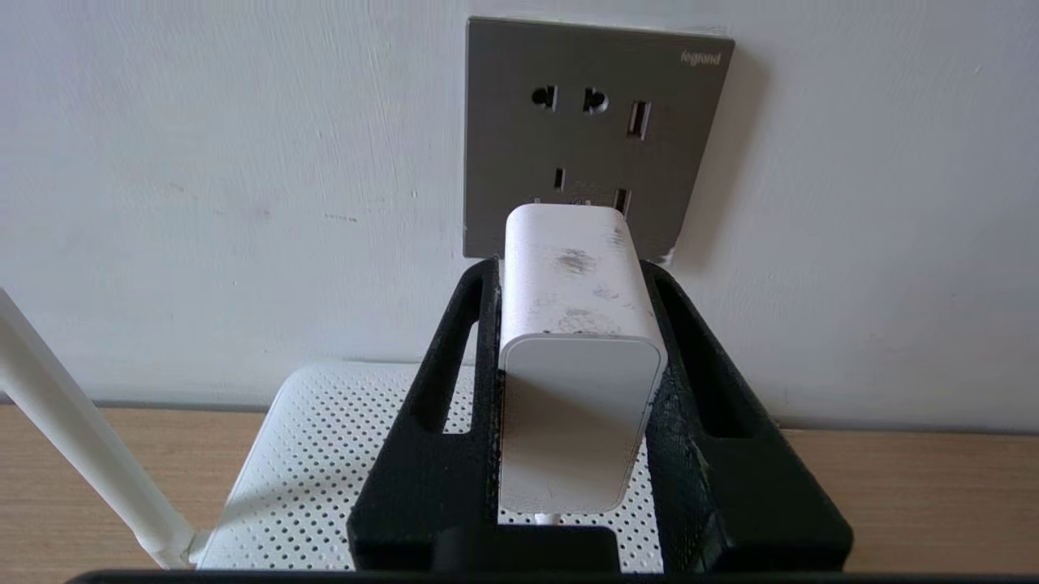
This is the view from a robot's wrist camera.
If this photo were flipped horizontally, left to right, would the dark-grey wall socket be on the left or right side of the white router?
[A] left
[B] right
A
If the wrist camera were rolled a half turn about its viewing axis before the shot, which side of the white adapter would the white router appear on, left or right?
[A] right
[B] left
A
Which of the dark-grey wall socket or the white adapter could a straight wire from the camera reach only using the longer length?
[A] the white adapter
[B] the dark-grey wall socket
B
